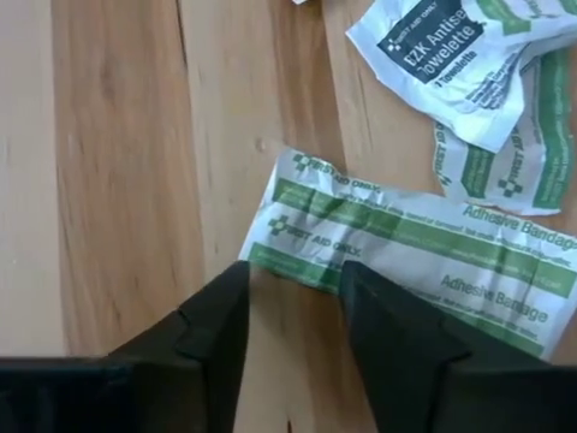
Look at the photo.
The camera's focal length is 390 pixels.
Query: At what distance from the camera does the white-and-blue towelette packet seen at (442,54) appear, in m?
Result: 0.093 m.
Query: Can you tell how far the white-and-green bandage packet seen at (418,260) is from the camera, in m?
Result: 0.089 m.
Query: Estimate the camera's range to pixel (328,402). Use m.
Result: 0.093 m.
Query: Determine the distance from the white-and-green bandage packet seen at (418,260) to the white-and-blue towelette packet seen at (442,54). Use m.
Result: 0.048 m.
